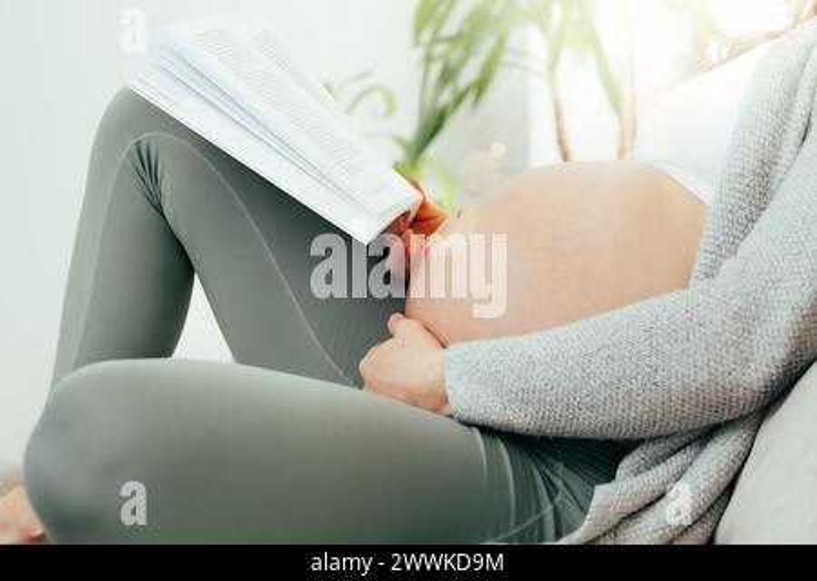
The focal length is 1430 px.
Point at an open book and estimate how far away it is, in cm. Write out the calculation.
Position in the image: (273, 122)
Opposite edges: (167, 39), (396, 216)
Size in pixels = √((396 − 167)² + (216 − 39)²) = 289 px
True size ≈ 23.0 cm
Distance from the camera = focal length × true size / size in pixels = 1430 × 23.0 / 289 = 113.8 cm
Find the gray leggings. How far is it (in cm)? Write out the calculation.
Position in the image: (275, 385)
Opposite edges: (73, 265), (552, 538)
Size in pixels = √((552 − 73)² + (538 − 265)²) = 551 px
True size ≈ 37.4 cm
Distance from the camera = focal length × true size / size in pixels = 1430 × 37.4 / 551 = 97.1 cm
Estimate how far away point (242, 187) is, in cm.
121.4
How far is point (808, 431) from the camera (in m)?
0.921
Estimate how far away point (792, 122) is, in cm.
105.8
